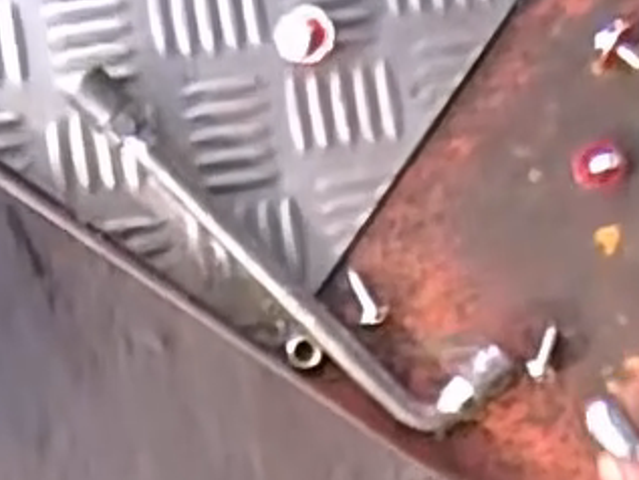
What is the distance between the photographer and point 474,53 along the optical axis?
1.487 feet

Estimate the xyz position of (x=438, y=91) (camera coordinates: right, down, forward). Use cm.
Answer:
(4.3, -5.4, 45.1)

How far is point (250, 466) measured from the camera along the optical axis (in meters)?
0.86

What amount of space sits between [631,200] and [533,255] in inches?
1.68

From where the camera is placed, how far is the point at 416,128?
1.474ft

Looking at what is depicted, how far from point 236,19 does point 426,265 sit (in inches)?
4.42

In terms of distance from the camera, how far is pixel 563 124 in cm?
45.6

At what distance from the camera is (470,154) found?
17.84 inches

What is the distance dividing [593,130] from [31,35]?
206 millimetres

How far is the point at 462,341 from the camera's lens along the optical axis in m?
0.45

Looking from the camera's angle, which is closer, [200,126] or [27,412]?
[200,126]

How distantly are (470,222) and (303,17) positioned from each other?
3.79 inches

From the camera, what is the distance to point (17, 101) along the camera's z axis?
430 mm

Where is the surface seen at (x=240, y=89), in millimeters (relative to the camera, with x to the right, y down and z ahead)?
(-28, -54, 443)

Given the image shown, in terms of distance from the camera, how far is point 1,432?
0.84 meters

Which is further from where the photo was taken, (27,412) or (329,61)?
(27,412)

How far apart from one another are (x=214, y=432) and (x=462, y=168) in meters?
0.46

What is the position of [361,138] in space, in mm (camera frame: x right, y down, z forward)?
(15, -37, 447)

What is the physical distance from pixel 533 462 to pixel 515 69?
0.14m

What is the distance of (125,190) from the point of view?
435 millimetres
